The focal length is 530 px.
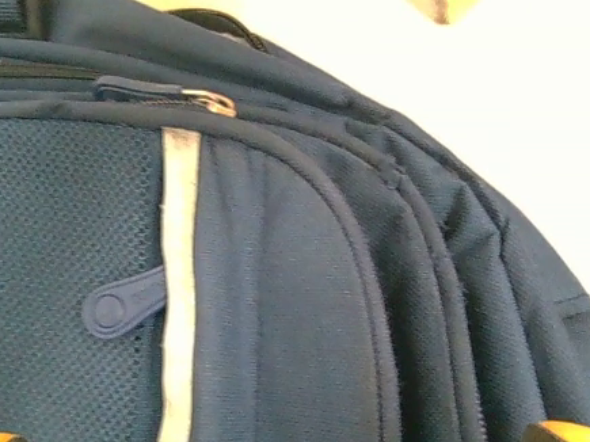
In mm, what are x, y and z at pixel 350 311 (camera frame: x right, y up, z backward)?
(13, -21, -122)

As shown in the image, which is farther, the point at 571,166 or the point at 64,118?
the point at 571,166

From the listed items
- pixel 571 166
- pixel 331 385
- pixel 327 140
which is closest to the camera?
pixel 331 385

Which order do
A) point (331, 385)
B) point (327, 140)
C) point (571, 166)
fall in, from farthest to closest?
1. point (571, 166)
2. point (327, 140)
3. point (331, 385)

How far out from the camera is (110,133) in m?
0.140

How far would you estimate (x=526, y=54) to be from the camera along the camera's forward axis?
21.3 centimetres

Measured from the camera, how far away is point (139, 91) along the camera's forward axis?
15.2cm

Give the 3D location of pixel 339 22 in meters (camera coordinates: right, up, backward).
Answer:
(0.018, 0.080, -0.221)

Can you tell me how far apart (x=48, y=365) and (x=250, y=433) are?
0.052 m

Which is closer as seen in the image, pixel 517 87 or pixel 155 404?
pixel 155 404

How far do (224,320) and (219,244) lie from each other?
0.73 inches

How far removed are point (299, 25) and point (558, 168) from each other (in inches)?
4.50

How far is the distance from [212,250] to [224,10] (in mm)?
137

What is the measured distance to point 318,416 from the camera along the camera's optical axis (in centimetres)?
11.6

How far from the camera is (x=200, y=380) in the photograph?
0.382ft

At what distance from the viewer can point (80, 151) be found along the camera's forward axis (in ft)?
0.457

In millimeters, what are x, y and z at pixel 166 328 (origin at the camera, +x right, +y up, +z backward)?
(-30, -25, -122)

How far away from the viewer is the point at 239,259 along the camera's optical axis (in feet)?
0.418

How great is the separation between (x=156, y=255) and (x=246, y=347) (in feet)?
0.105

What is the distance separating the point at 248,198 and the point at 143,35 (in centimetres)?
7.2

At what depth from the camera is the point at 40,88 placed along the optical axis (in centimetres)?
15.9

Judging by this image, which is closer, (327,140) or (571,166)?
(327,140)

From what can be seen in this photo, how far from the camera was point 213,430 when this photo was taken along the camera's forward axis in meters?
0.113
